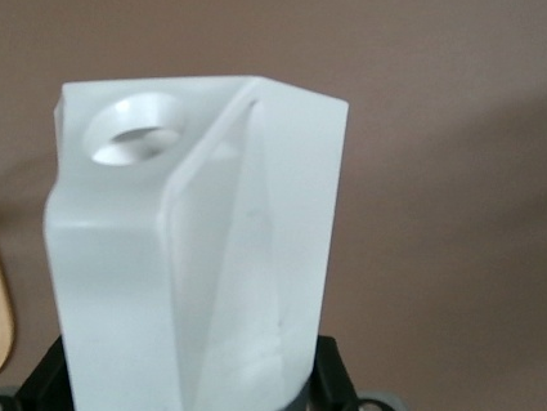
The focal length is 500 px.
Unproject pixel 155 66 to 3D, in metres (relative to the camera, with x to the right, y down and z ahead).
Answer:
(-0.132, -0.155, 0.541)

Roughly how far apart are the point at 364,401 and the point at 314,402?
0.028 metres

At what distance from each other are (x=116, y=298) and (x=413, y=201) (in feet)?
1.785

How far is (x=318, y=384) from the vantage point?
5.44 inches

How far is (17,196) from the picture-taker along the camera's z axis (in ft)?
1.690

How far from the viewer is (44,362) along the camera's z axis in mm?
131

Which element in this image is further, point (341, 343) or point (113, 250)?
point (341, 343)

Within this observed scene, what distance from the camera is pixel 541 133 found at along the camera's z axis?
2.054 ft

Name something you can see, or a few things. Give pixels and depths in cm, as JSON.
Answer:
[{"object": "cup", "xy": [197, 284], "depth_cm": 10.2}]

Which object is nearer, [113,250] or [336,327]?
[113,250]

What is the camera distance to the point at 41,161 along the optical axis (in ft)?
1.704

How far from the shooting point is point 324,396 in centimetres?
13.1

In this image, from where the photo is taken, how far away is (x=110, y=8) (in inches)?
20.88

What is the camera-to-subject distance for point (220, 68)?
554mm

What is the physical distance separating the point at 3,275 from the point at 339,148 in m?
0.494

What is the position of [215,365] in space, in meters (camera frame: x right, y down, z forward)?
(-0.013, 0.036, 0.115)

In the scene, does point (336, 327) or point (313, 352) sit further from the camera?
point (336, 327)

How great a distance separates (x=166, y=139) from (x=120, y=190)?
0.86 inches
